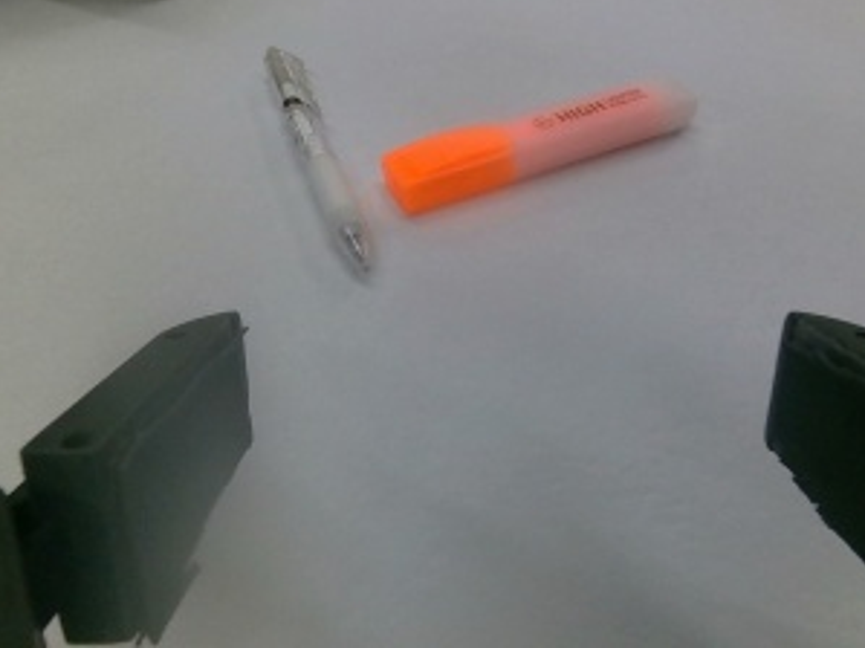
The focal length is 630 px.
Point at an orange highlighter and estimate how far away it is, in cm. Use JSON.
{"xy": [467, 163], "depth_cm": 20.7}
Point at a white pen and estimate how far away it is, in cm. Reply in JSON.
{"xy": [325, 172], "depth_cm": 21.0}
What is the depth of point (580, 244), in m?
0.20
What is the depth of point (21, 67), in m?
0.29
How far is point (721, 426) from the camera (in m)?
0.15
